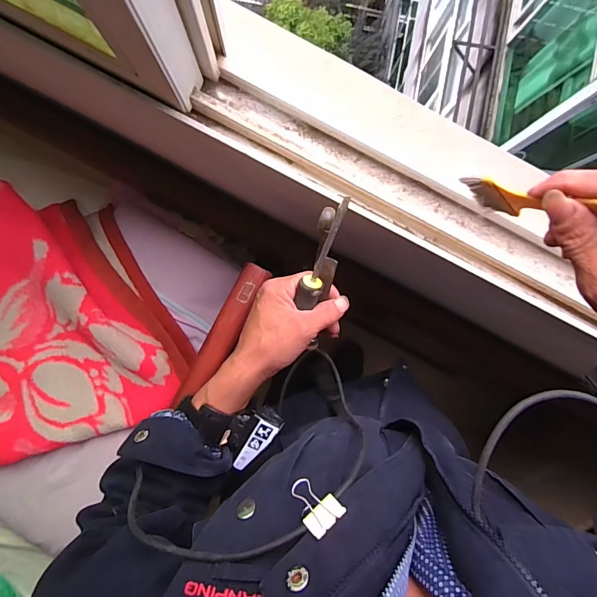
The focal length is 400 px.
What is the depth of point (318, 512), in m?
0.26
